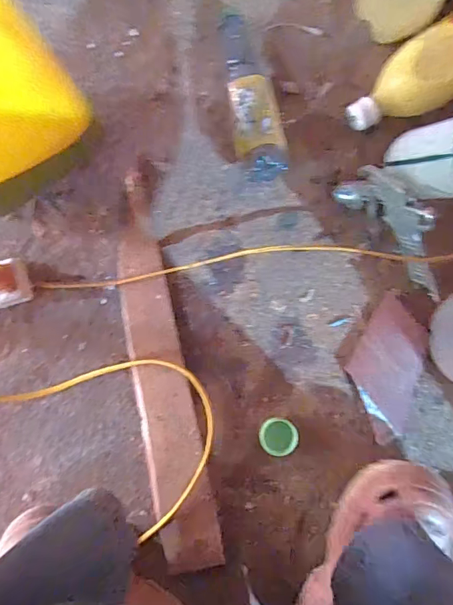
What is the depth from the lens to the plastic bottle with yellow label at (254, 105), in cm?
50.8
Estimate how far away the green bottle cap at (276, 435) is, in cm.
52.0
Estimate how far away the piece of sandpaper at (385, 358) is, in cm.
51.6
